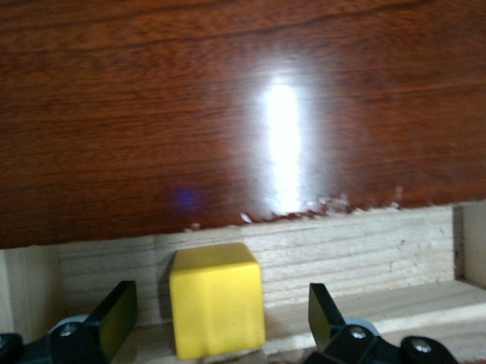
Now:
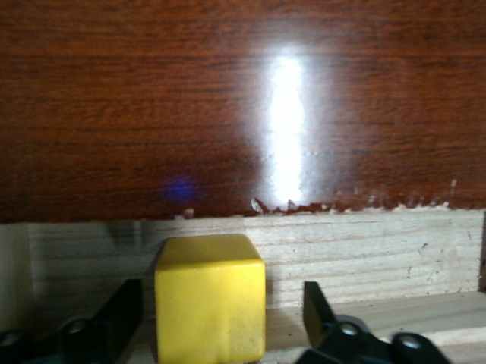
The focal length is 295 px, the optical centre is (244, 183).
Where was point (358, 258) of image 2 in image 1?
[344, 257]
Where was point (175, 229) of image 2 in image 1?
[183, 242]
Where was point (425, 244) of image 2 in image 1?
[403, 241]
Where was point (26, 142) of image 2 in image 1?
[74, 183]
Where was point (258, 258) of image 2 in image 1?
[254, 261]
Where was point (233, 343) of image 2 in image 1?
[237, 333]
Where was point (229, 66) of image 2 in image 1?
[218, 115]
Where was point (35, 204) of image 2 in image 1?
[82, 227]
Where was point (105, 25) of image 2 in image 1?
[126, 93]
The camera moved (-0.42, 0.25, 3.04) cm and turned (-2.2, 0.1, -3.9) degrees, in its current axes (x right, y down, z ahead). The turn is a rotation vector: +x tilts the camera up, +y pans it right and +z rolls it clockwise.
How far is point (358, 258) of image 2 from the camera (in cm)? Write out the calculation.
In image 1: (344, 257)
Lens distortion: small
With the camera's turn undone = (344, 257) rotated by (2.2, -0.1, 3.9) degrees = (338, 252)
Parallax in x = 338 - 358 = -20 px
Pixels from centre = 338 - 244 = 94 px
Depth = (focal length * move right - pixels from centre * move ahead) / parallax = (295 * (-0.42) - 94 * 3.04) / (-20) = (-123.9 - 285.76) / (-20) = -409.66 / (-20) = 20.5 cm
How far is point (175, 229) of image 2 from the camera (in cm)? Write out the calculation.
In image 1: (183, 242)
Lens distortion: small
With the camera's turn undone = (183, 242) rotated by (2.2, -0.1, 3.9) degrees = (179, 226)
Parallax in x = 179 - 175 = 4 px, too small to triangulate
Depth ≈ 17.9 cm
